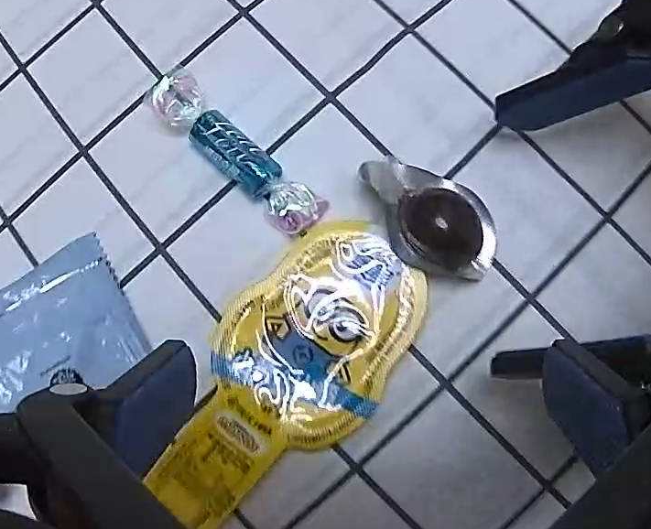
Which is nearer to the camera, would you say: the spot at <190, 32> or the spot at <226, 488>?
The spot at <226, 488>
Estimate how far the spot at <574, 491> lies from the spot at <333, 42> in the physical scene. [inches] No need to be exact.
7 inches
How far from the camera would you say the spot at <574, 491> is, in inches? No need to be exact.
8 inches
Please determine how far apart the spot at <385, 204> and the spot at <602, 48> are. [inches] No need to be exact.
3 inches
